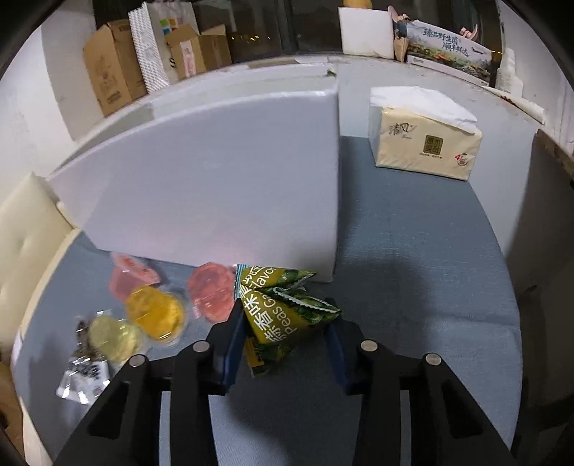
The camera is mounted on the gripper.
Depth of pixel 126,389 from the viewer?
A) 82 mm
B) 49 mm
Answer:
B) 49 mm
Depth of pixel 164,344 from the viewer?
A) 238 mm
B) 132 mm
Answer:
B) 132 mm
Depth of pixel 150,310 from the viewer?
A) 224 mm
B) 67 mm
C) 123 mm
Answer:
C) 123 mm
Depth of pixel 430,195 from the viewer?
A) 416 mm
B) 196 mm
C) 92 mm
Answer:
B) 196 mm
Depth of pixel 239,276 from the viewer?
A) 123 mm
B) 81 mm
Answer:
A) 123 mm
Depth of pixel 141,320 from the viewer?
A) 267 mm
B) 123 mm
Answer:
B) 123 mm
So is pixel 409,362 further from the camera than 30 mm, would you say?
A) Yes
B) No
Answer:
A) Yes
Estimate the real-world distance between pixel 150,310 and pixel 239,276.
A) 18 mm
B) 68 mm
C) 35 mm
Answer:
B) 68 mm
